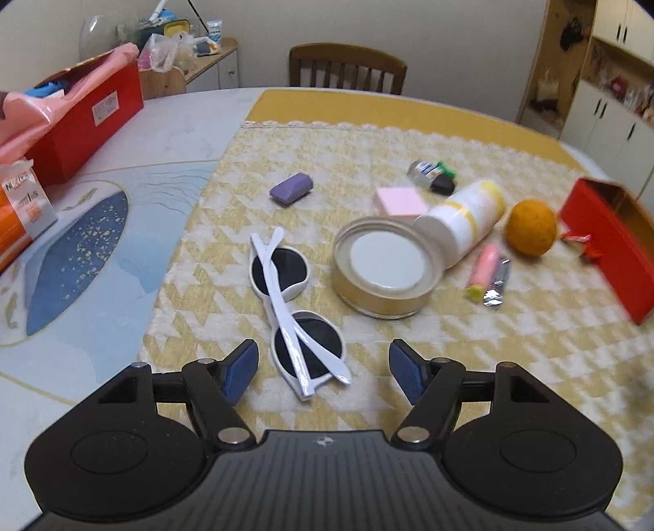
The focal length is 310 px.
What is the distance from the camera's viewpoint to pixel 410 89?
1.08 m

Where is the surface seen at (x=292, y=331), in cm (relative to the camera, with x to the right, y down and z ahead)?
(-1.8, 3.4, 17.6)

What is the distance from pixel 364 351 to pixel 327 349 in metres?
0.02

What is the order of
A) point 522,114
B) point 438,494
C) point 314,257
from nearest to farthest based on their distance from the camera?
point 438,494 → point 314,257 → point 522,114

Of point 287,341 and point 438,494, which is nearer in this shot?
point 438,494

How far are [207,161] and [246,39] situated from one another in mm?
958

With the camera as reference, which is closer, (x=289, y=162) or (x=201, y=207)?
(x=201, y=207)

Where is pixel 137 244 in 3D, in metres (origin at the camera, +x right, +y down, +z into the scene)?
(-0.165, -0.025, 0.234)

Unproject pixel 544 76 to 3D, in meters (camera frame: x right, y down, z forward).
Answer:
(2.162, -1.921, 1.930)

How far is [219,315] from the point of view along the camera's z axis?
190mm

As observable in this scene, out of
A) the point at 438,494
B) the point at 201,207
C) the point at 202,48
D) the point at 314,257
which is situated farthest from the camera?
the point at 202,48

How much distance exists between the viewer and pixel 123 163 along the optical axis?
32.8 centimetres

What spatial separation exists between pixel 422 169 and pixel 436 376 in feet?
0.86

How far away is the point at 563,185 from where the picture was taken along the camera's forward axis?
14.68 inches

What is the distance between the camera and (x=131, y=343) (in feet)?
0.57

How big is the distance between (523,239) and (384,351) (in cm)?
16.8

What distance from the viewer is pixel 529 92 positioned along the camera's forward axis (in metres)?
2.15

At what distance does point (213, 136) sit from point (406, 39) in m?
1.02

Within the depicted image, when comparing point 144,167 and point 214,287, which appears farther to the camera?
point 144,167

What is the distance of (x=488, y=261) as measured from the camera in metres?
0.22

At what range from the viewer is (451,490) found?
1.56 inches

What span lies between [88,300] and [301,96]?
0.47 m

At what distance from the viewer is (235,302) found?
0.650ft
